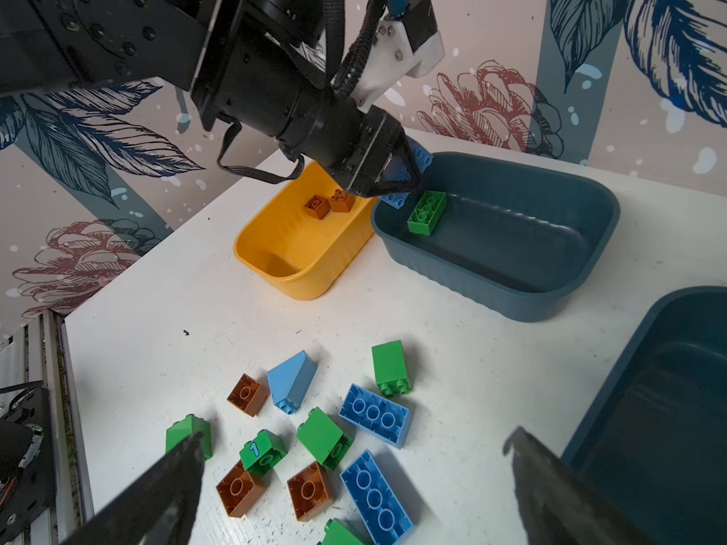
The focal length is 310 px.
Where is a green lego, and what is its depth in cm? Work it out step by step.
Position in the image: (321, 436)
Edges: (306, 421), (342, 458)
Apparent size = √((342 − 306)² + (458 − 421)²) = 52 px
Physical size ≈ 4.9 cm
Depth = focal length × physical size ÷ apparent size = 310 × 4.9 ÷ 52 = 29.2 cm
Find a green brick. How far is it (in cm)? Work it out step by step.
Position in the image: (263, 451)
Edges: (250, 441), (274, 466)
Apparent size = √((274 − 250)² + (466 − 441)²) = 35 px
Physical size ≈ 3.6 cm
Depth = focal length × physical size ÷ apparent size = 310 × 3.6 ÷ 35 = 31.9 cm
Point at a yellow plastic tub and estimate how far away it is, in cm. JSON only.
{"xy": [297, 250], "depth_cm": 50.0}
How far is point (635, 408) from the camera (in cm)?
25.4
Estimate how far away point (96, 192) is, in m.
0.608
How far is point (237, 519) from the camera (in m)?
0.298
